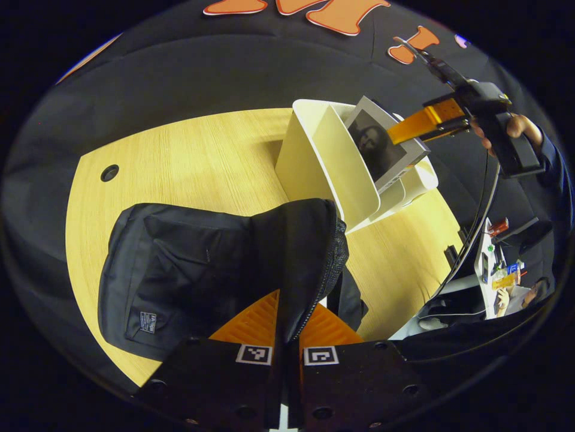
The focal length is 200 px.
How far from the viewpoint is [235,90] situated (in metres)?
0.426

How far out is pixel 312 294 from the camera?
103 mm

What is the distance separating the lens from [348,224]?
1.259 ft

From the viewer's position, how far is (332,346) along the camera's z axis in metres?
0.065

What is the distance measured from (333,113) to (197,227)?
34.6 cm

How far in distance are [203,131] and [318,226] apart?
1.658ft

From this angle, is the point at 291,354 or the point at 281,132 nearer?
the point at 291,354

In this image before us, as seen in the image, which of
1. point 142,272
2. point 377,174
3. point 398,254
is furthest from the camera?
point 398,254

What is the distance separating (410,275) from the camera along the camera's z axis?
410 millimetres

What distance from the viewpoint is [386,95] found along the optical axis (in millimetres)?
578

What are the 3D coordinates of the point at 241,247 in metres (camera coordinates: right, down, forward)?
(-0.075, 0.058, 0.305)

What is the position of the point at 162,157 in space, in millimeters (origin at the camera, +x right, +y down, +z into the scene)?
(-319, -172, 394)

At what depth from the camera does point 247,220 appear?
0.335m

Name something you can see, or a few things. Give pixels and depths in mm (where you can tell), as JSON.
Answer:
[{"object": "black schoolbag", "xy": [185, 270], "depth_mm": 262}, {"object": "white bookshelf", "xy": [335, 174], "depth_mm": 374}, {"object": "portrait cover", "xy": [377, 147], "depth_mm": 303}, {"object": "cluttered desk", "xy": [497, 264]}, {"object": "wooden table", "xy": [191, 155], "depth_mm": 413}]

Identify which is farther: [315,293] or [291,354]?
[315,293]

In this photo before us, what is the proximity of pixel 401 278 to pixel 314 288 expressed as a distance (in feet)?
1.381

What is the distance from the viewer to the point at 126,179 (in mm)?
344

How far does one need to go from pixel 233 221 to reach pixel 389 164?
29.8 centimetres
